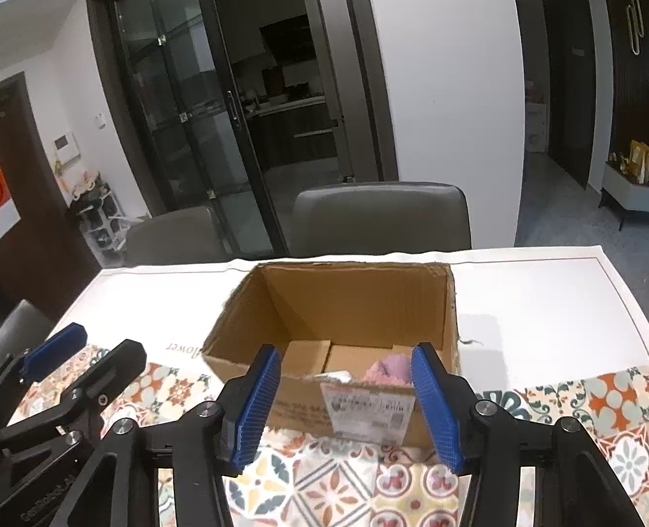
The distance between the lens and the spot at [139, 422] is 14.5 inches.
From the camera's viewpoint, the closer of the spot at [443, 322] and the spot at [203, 281] is the spot at [443, 322].
Out of the spot at [547, 74] and the spot at [463, 370], closest to the camera is the spot at [463, 370].
The camera is separated from the spot at [391, 238] by 23.0 inches.
Seen from the camera, the spot at [253, 312] lies at a depth of 14.0 inches.
Straight-line distance, the spot at [139, 422] to the spot at [391, 238]: 22.3 inches.
